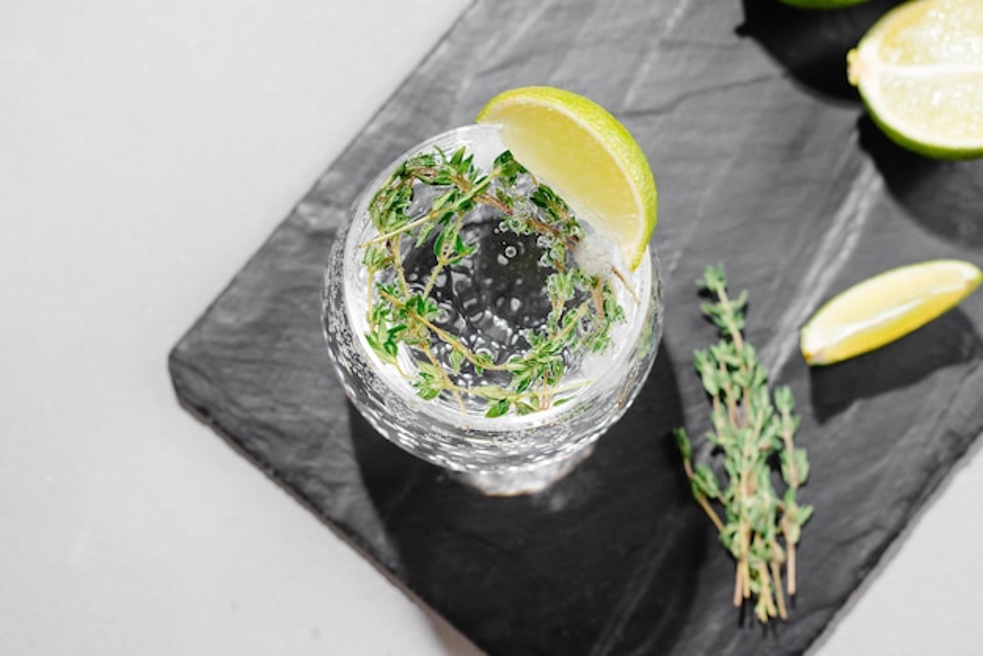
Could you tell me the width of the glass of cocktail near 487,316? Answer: About 93 mm across.
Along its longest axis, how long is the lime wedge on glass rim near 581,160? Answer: I make the lime wedge on glass rim near 581,160 about 50 mm.
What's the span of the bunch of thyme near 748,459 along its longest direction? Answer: I make the bunch of thyme near 748,459 about 104 mm.
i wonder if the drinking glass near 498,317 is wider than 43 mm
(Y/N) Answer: Y
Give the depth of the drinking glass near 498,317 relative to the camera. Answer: Close to 496 mm.
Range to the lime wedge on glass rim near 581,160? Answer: That's 449 mm.
